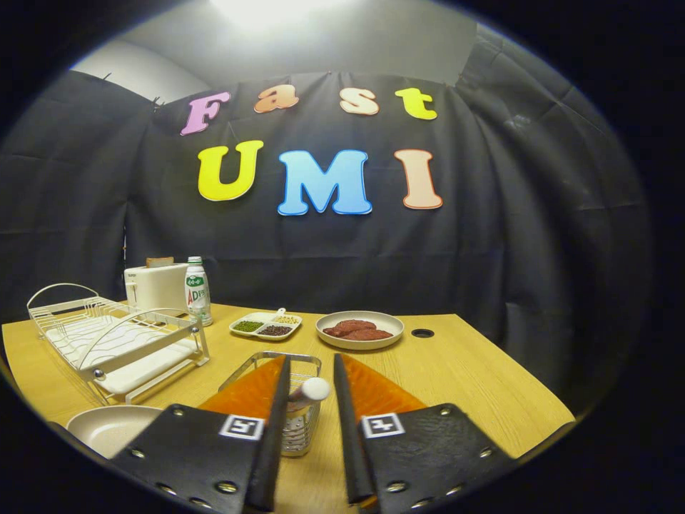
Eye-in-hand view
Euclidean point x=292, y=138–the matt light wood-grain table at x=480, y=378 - 1.023 m
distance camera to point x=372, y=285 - 0.820 m
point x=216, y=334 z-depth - 0.449 m
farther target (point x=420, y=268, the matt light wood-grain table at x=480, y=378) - point x=420, y=268
